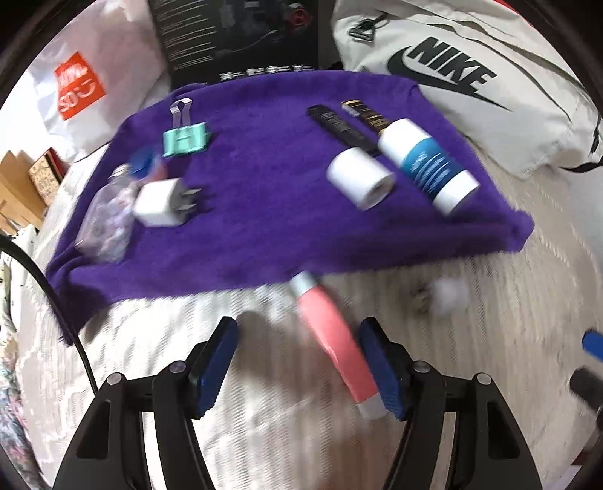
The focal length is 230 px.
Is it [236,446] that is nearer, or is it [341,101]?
[236,446]

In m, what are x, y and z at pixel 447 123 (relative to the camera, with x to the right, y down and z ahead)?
(0.131, -0.121, 0.144)

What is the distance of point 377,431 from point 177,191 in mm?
188

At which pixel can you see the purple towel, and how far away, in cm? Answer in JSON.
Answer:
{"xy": [263, 234], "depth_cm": 13.9}

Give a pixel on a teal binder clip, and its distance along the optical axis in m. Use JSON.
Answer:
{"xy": [185, 139], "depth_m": 0.169}

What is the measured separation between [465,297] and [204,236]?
0.527ft

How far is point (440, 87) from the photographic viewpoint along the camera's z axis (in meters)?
0.156

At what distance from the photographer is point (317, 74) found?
0.180 m

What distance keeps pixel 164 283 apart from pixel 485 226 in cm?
18.2

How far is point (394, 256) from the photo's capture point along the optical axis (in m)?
0.107

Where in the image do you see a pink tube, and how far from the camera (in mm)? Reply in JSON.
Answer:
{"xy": [332, 339], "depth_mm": 110}

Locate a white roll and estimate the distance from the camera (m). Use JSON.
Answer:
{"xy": [359, 179], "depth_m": 0.124}

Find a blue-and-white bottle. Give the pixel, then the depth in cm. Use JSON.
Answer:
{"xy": [426, 163], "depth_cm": 12.5}

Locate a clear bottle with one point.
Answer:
(105,222)

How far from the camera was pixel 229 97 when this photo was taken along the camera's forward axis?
7.47 inches

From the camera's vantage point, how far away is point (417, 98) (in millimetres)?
166

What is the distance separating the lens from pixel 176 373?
6.8 centimetres

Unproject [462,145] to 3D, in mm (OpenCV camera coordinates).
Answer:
(131, -93, 133)

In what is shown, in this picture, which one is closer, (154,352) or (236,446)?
(236,446)

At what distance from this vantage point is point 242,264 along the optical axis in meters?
0.101

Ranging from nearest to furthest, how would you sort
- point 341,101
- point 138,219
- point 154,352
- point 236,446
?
point 236,446, point 154,352, point 138,219, point 341,101

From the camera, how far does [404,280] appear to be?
5.06 inches

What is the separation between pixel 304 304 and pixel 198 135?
170 millimetres
